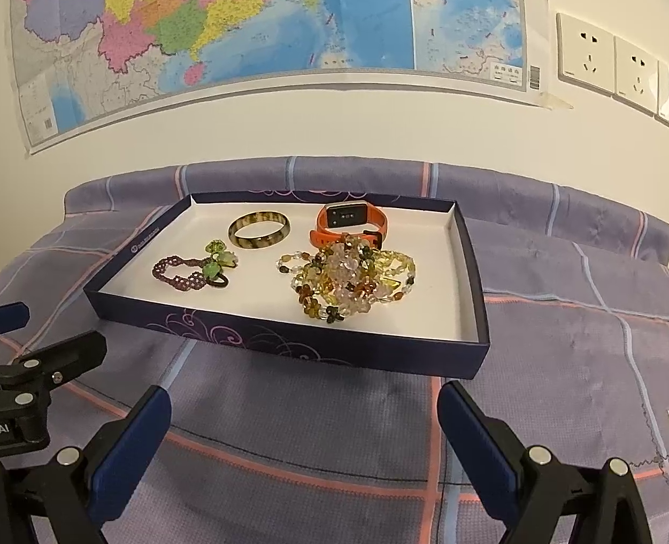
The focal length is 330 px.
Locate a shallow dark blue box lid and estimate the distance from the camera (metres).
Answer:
(247, 336), 0.192 metres

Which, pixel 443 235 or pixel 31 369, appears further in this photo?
pixel 443 235

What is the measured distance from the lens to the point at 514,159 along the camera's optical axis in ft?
1.126

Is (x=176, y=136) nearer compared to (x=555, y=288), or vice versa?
(x=555, y=288)

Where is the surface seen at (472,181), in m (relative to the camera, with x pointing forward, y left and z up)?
(0.352, -0.163, 0.108)

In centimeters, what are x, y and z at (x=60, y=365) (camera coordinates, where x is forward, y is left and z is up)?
(9.8, 11.4, -3.7)

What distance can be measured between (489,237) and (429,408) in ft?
0.670

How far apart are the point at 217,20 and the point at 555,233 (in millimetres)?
500

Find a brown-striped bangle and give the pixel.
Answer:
(259, 231)

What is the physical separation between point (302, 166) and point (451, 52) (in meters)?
0.230

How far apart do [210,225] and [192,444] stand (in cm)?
24.9

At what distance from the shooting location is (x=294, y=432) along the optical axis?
0.155 meters

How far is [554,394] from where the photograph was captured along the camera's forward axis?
0.160 meters

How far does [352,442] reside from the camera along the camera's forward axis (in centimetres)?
15.0

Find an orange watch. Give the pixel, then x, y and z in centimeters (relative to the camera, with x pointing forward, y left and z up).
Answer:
(349, 223), at (32.3, -1.5, 4.8)

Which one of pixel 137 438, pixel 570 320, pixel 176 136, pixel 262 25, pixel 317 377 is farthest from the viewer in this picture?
pixel 176 136

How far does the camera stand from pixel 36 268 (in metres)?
0.294

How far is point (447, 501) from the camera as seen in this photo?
0.119 metres

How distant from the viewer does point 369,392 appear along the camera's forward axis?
6.87 inches

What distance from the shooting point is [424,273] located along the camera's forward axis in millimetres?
261
